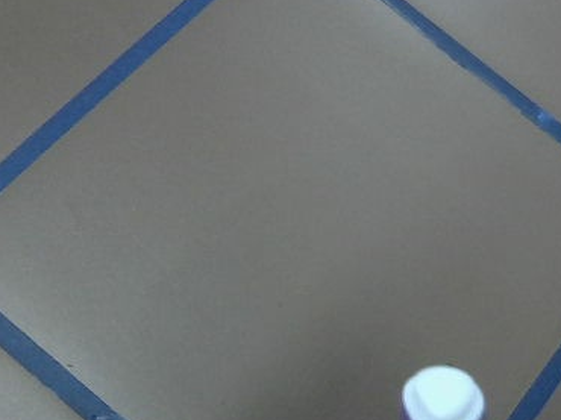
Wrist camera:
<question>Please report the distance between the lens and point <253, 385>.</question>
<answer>~301 millimetres.</answer>
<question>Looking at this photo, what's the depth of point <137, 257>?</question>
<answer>~318 millimetres.</answer>
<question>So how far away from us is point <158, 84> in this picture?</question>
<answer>~344 millimetres.</answer>
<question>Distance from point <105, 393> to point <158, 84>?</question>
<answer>~143 millimetres.</answer>
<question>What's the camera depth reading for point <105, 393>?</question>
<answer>~299 millimetres.</answer>
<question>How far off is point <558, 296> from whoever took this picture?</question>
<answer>~317 millimetres.</answer>
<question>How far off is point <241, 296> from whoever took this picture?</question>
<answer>~313 millimetres.</answer>
